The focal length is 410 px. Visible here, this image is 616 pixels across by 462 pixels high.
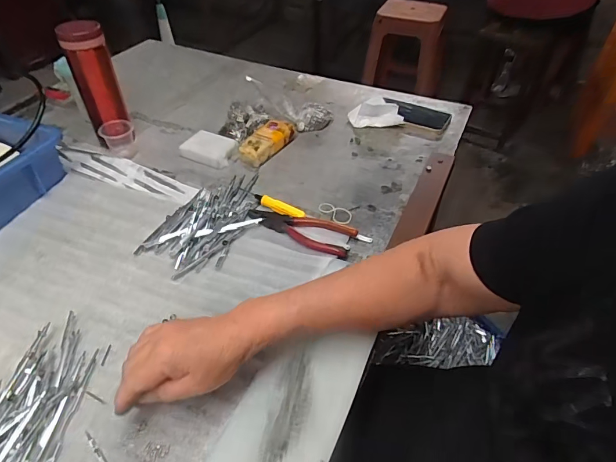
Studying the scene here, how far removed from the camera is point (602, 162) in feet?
4.59

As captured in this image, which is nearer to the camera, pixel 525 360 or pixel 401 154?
pixel 525 360

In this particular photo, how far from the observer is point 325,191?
0.60 m

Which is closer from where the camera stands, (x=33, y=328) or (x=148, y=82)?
(x=33, y=328)

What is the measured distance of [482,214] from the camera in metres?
1.46

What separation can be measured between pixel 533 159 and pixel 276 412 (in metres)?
1.53

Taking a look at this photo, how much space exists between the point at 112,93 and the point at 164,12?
5.009 ft

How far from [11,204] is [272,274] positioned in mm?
375

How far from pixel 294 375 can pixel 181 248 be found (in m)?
0.22

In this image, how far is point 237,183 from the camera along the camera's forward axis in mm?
608

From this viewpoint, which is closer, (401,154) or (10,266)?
(10,266)

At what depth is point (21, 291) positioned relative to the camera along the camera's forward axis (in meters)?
0.47

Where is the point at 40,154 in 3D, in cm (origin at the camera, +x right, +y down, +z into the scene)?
(-36.6, -10.5, 55.7)

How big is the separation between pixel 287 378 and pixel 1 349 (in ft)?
0.98

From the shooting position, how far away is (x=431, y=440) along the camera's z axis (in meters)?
0.41

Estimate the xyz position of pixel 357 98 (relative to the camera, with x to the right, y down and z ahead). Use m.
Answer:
(0.096, -0.254, 0.781)

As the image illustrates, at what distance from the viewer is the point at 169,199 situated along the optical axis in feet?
1.94

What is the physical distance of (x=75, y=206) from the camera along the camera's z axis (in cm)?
56.9

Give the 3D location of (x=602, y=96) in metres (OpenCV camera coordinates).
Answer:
(0.969, -0.442, 1.335)

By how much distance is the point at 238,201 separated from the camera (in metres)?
0.58

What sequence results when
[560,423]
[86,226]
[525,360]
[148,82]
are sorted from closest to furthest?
[560,423]
[525,360]
[86,226]
[148,82]

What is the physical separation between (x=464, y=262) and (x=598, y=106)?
136.9 cm

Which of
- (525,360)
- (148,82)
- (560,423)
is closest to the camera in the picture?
(560,423)
